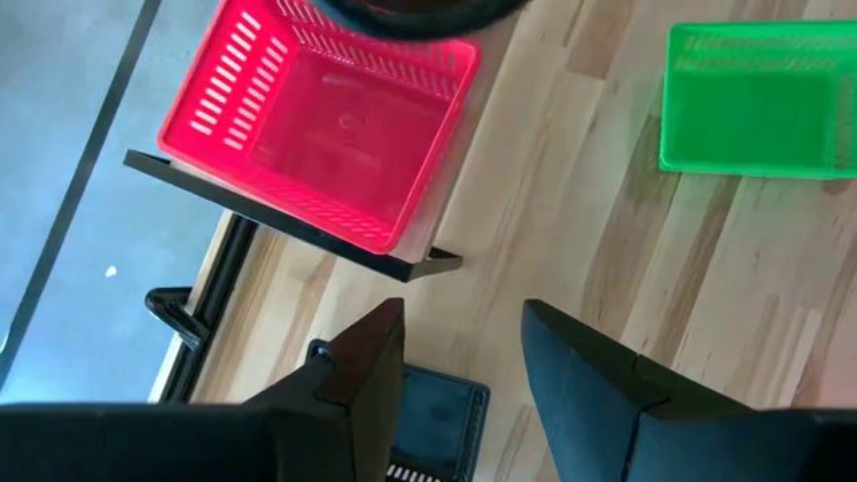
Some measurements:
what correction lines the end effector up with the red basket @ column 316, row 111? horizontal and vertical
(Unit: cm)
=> 8.6 cm left; 4.1 cm up
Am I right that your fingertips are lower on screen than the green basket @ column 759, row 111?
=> Yes
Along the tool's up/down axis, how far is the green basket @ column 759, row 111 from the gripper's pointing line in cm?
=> 3.8 cm up
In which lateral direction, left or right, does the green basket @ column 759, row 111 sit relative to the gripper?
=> Right
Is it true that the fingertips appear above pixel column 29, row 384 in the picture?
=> Yes
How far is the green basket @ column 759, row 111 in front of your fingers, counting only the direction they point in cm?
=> 28.5 cm
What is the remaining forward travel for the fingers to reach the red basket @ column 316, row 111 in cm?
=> 19.9 cm
